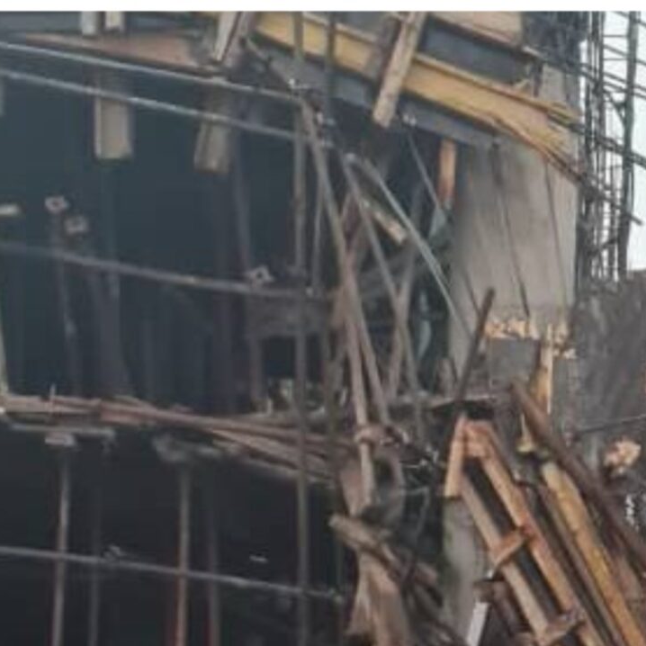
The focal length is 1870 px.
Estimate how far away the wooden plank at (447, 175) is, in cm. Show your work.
Edges: (448, 139), (445, 210)
Physical size ≈ 33.9 cm
Size in pixels = sqrt((448 - 445)^2 + (210 - 139)^2) = 71 px
Distance = focal length * physical size / size in pixels = 1870 * 33.9 / 71 = 892.9 cm
